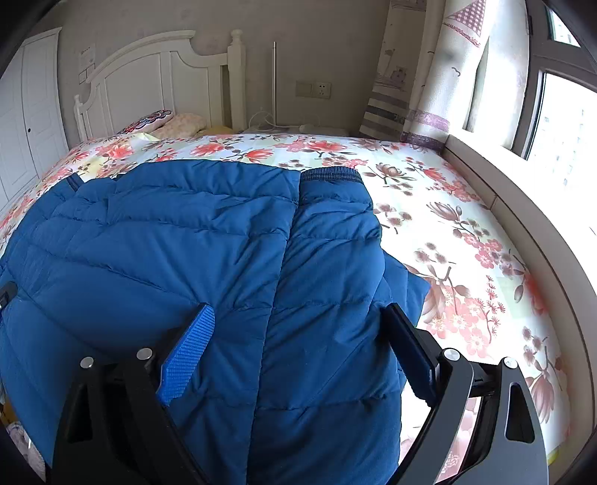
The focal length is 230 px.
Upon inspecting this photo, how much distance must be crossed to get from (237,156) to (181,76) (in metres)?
1.071

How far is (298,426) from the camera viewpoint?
0.072 meters

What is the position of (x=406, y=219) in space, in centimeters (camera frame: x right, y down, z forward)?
(12.8, -3.4, 25.3)

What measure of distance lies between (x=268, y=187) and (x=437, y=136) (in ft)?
1.521

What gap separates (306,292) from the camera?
0.371ft

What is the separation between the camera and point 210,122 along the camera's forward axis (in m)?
1.071

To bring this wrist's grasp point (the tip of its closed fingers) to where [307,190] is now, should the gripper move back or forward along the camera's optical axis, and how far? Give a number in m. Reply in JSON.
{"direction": "forward", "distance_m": 0.050}

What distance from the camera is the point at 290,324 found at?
0.102 meters

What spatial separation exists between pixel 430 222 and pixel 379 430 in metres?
0.249

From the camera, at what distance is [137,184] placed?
0.582ft

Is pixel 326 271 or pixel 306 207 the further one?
pixel 306 207

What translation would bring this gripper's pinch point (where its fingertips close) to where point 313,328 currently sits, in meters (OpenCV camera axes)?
(0.005, 0.001, -0.029)

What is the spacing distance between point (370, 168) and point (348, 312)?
308 mm

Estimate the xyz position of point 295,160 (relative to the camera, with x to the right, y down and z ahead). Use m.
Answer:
(-0.007, -0.141, 0.359)

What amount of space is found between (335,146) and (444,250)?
0.300 m

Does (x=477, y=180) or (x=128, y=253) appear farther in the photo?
(x=477, y=180)

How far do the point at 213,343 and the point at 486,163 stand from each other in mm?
464

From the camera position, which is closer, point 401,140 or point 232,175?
point 232,175

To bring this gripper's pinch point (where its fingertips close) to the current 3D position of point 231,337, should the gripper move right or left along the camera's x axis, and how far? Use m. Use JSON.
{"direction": "left", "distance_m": 0.034}

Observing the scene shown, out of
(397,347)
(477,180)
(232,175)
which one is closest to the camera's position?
(397,347)

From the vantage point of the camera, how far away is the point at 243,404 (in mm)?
80

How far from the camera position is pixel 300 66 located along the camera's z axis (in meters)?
0.868

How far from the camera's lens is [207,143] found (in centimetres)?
44.0

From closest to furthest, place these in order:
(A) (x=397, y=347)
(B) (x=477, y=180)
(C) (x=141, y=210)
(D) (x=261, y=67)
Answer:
(A) (x=397, y=347)
(C) (x=141, y=210)
(B) (x=477, y=180)
(D) (x=261, y=67)

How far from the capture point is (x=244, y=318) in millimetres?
107

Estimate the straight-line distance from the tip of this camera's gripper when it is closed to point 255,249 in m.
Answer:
0.044

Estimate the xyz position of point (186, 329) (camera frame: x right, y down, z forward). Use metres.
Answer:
(-0.046, 0.033, 0.081)
